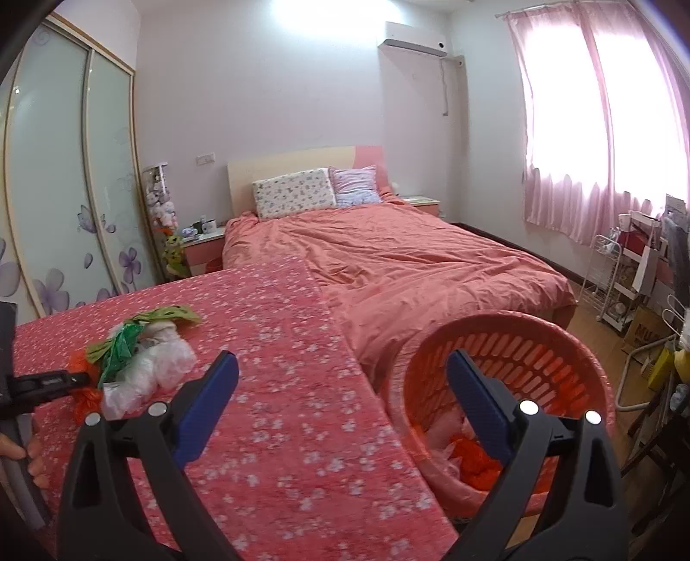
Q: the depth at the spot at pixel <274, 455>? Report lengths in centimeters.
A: About 17 centimetres
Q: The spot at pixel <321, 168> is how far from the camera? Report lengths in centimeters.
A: About 220 centimetres
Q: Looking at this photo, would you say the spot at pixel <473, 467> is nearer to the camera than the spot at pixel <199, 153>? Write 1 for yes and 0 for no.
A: 1
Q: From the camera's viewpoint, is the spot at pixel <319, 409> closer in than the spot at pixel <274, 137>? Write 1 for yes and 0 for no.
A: 1
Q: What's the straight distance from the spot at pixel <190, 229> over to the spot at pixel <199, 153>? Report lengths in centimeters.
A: About 71 centimetres
